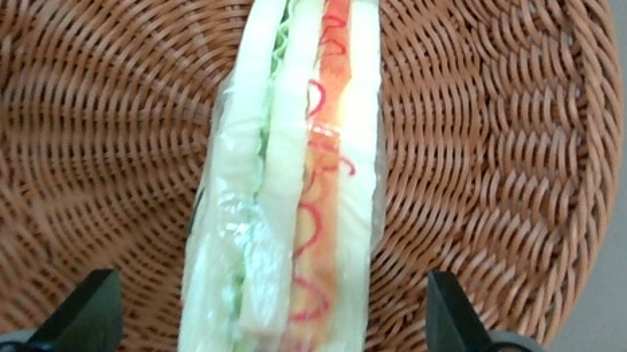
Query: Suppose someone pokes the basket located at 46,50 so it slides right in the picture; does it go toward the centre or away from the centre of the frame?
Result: toward the centre
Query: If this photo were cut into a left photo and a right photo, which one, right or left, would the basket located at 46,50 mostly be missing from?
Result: right
